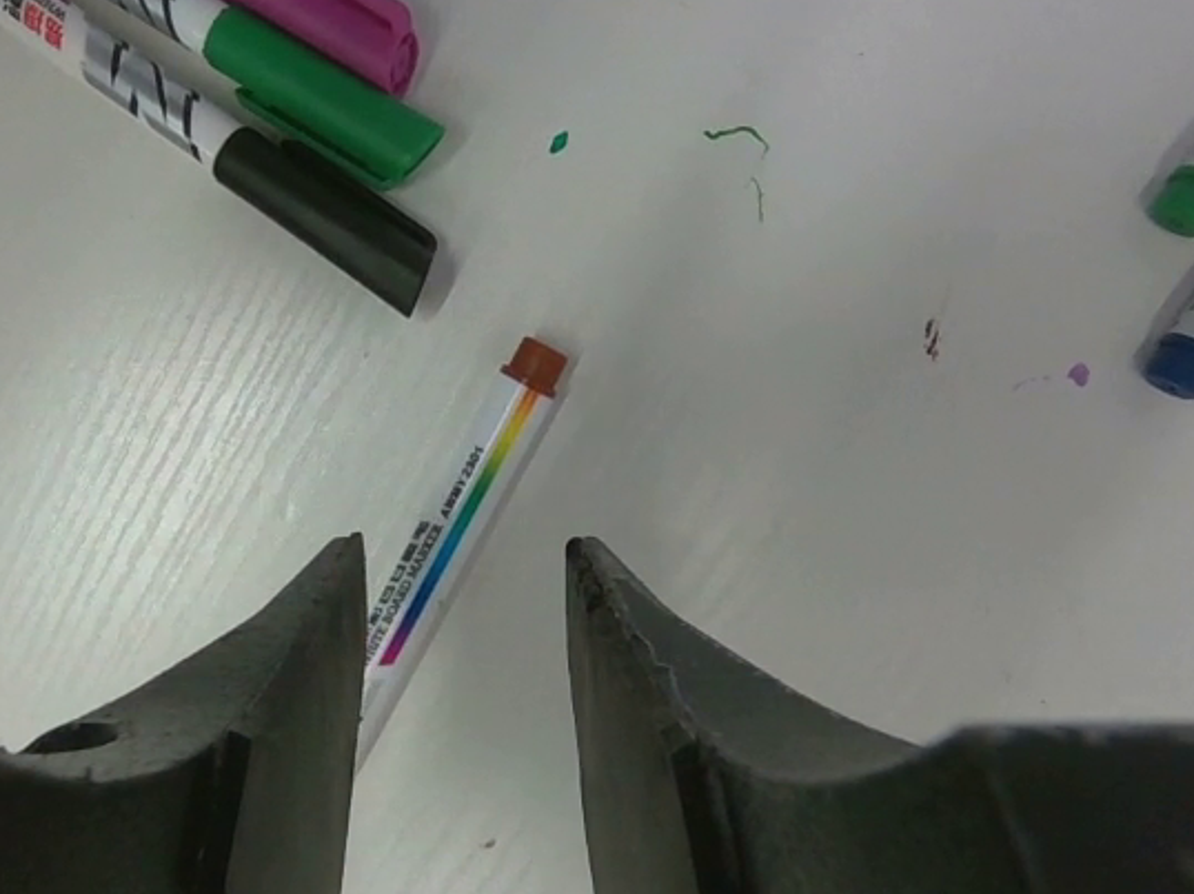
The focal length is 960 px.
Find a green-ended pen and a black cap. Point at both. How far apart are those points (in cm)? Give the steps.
Green-ended pen: at (300, 89), depth ≈ 15.8 cm
Black cap: at (345, 222), depth ≈ 16.0 cm
Offset across the image ≈ 2.3 cm
Depth offset = 16.0 - 15.8 = 0.2 cm
Distance = √(offset across the image² + depth offset²) = √(2.3² + 0.2²) = 2.3 cm
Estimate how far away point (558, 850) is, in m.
0.180
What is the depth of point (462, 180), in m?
0.168
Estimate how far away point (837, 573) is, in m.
0.172
